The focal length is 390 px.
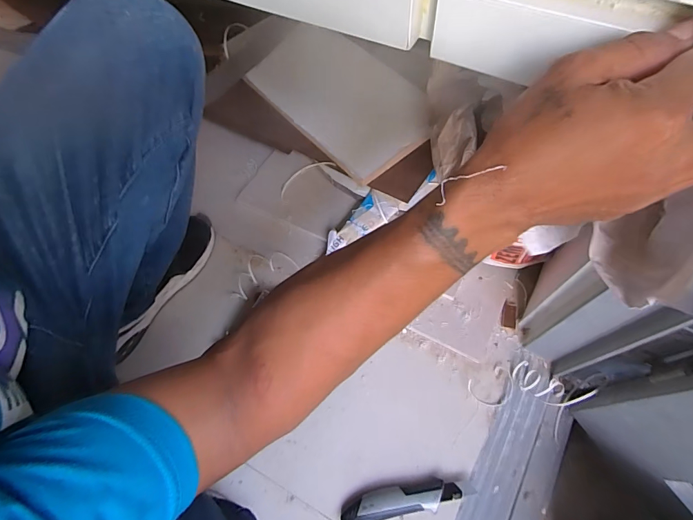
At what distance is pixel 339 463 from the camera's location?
544mm

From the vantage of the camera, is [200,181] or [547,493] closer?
[547,493]

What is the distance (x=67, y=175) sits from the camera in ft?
1.19

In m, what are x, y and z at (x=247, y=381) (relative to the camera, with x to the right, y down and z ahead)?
(-0.066, 0.082, 0.265)

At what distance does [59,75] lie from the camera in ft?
1.15

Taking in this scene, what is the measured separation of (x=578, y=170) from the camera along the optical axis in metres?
0.20

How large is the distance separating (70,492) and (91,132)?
297mm

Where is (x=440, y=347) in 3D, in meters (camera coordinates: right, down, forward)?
(0.143, 0.133, 0.594)

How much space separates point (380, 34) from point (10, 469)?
0.35m

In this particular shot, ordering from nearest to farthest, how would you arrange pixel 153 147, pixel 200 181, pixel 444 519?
1. pixel 153 147
2. pixel 444 519
3. pixel 200 181

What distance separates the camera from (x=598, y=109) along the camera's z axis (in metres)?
0.19

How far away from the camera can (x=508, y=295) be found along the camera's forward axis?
612 millimetres

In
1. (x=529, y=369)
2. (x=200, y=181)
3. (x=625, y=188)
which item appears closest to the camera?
(x=625, y=188)

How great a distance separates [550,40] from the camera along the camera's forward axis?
0.24 meters

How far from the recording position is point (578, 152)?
193 mm

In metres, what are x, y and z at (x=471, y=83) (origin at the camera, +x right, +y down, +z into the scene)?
(0.158, -0.222, 0.487)

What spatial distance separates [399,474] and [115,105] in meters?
0.54

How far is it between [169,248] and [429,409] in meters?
0.43

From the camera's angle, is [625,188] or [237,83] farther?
[237,83]

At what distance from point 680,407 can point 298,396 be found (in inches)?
14.13

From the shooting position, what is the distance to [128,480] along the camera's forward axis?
20.5 centimetres

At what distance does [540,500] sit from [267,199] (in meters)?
0.62
